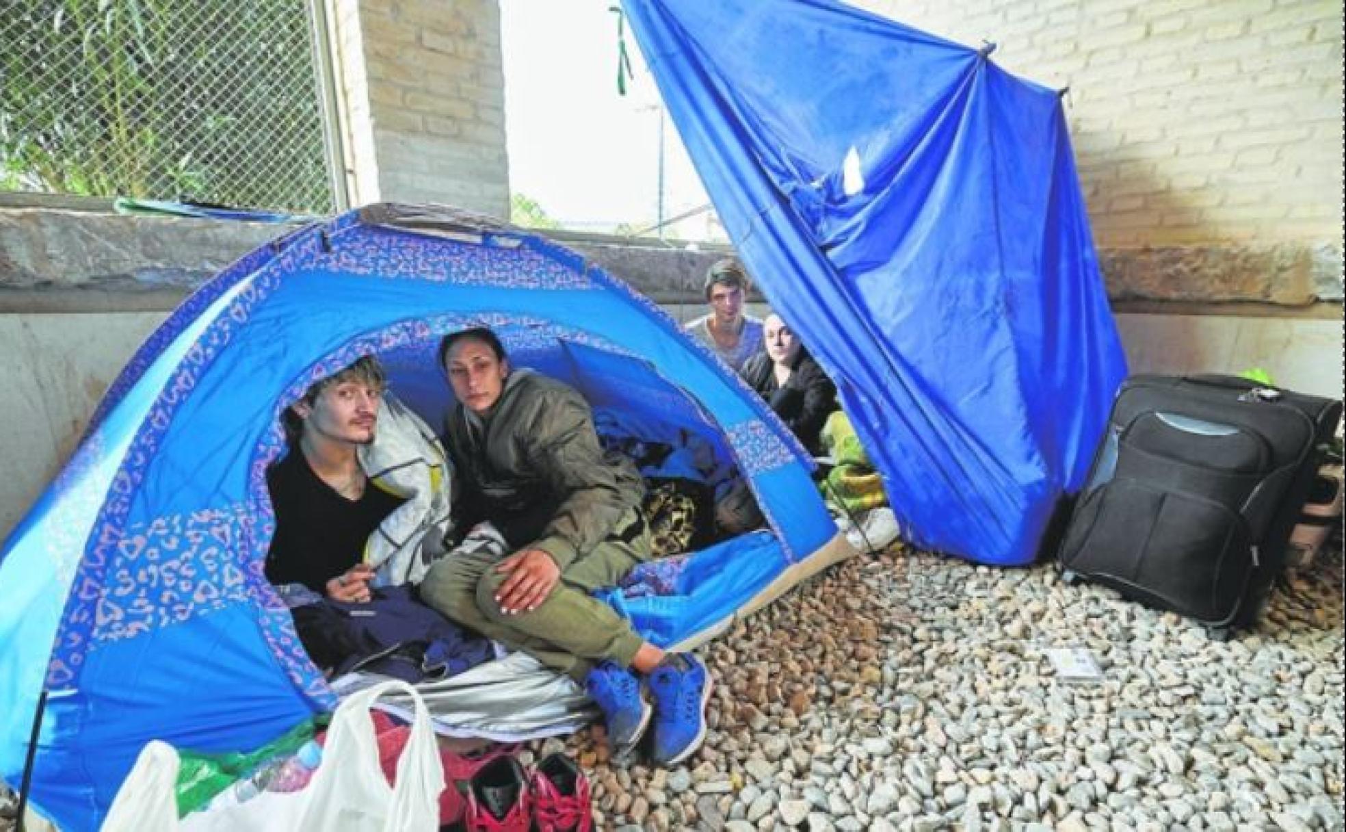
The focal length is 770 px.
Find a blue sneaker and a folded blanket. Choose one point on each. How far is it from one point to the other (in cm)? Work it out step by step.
Blue sneaker: pixel (678, 707), depth ≈ 160.4 cm
Folded blanket: pixel (416, 485), depth ≈ 180.6 cm
Gap across the image ≈ 76.1 cm
Depth gap = 180.6 - 160.4 = 20.2 cm
Total distance = sqrt(gap across the image^2 + depth gap^2) = sqrt(76.1^2 + 20.2^2) = 78.7 cm
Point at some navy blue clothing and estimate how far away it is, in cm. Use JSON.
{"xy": [388, 637], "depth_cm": 160.7}
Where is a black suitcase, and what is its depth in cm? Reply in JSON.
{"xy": [1198, 495], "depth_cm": 196.7}
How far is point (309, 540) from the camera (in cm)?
173.5
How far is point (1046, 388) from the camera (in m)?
2.317
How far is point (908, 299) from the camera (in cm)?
234.5
